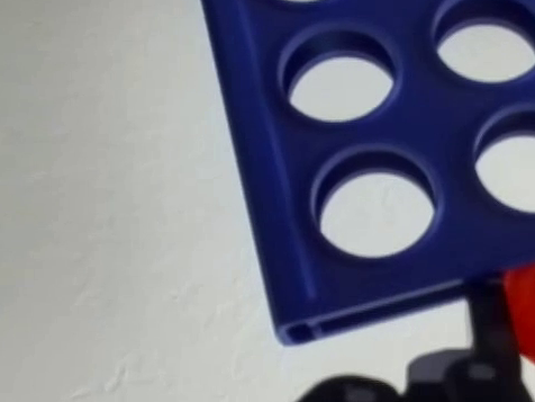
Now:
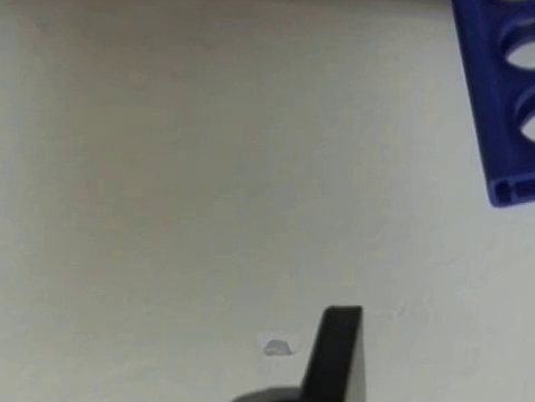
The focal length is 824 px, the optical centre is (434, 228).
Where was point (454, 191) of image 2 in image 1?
[190, 196]
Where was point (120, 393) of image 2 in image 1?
out of view
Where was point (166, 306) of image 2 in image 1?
out of view
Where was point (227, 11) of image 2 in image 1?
out of view
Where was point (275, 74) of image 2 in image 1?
out of view
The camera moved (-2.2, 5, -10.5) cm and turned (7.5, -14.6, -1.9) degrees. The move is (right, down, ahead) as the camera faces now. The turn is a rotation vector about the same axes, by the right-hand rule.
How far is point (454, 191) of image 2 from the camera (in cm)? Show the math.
In image 1: (190, 196)
Lens distortion: small
Corrected for the turn = (190, 196) rotated by (-7.5, 14.6, 1.9) degrees = (406, 299)
Disparity in y = 299 − 191 = 108 px
Pixels from centre = 299 − 228 = 71 px
Depth = (focal length × move down − pixels from centre × move ahead) ÷ disparity = (824 × 5 − 71 × (-10.5)) ÷ 108 = (4120 − (-745.5)) ÷ 108 = 4865.5 ÷ 108 = 45.1 cm
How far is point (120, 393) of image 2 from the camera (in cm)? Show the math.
In image 1: out of view, so can't triangulate
Estimated depth ≈ 36.0 cm
